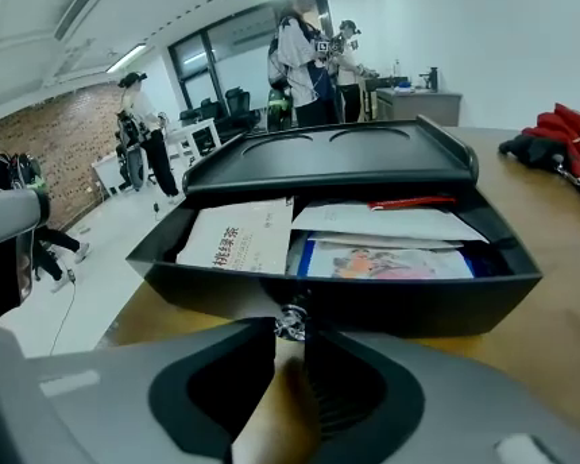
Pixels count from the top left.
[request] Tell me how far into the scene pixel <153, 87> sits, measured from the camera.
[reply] Around 3.41 m.
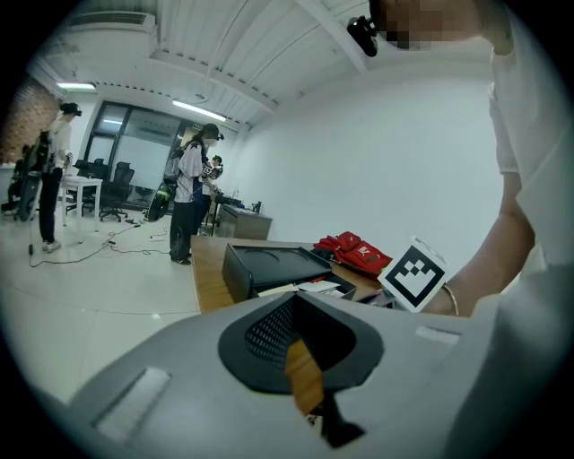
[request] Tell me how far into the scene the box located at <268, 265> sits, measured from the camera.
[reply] Around 0.27 m.
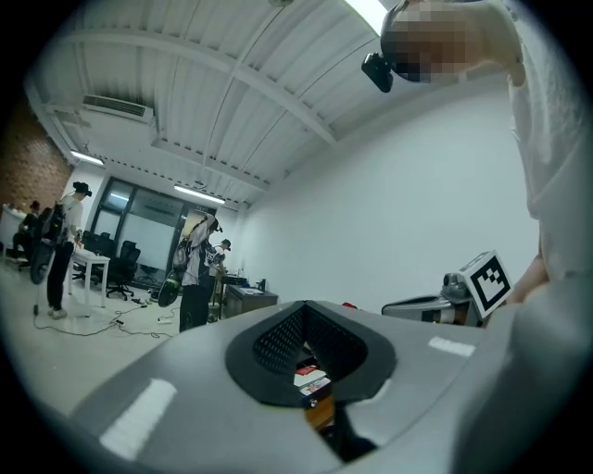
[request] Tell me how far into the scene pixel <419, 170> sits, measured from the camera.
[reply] Around 0.82 m.
